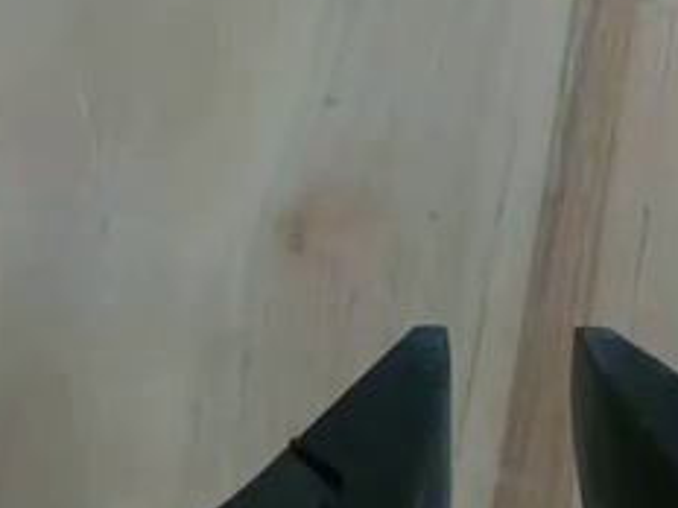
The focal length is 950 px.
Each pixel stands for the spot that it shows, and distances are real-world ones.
The distance separating the spot at (x=580, y=389) and the spot at (x=600, y=284) is roughly 5 cm.
Of the spot at (x=580, y=389) and the spot at (x=127, y=494), the one farther from the camera is the spot at (x=127, y=494).
In the real scene, the spot at (x=603, y=159) and the spot at (x=273, y=299) are separated by 5 cm, point to point.
The estimated depth of the spot at (x=18, y=331) from the camera is 14 cm.
In the real scene, the spot at (x=220, y=240) and the spot at (x=127, y=494) are separated by 4 cm, point to point.
From the look of it, the spot at (x=220, y=240) is 14 cm from the camera.
